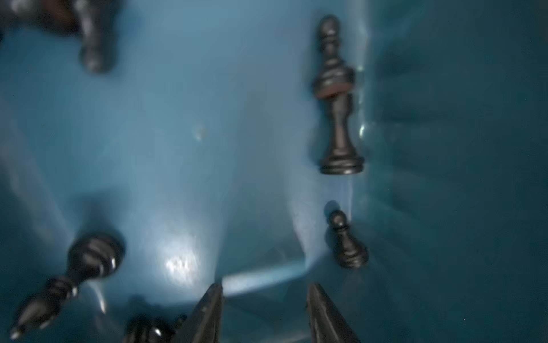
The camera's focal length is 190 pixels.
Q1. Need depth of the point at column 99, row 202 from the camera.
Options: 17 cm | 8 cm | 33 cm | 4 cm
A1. 8 cm

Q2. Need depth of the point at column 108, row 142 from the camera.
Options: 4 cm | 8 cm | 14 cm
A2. 8 cm

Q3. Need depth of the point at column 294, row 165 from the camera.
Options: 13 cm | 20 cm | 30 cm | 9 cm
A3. 9 cm

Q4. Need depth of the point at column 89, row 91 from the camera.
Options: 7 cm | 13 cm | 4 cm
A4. 7 cm

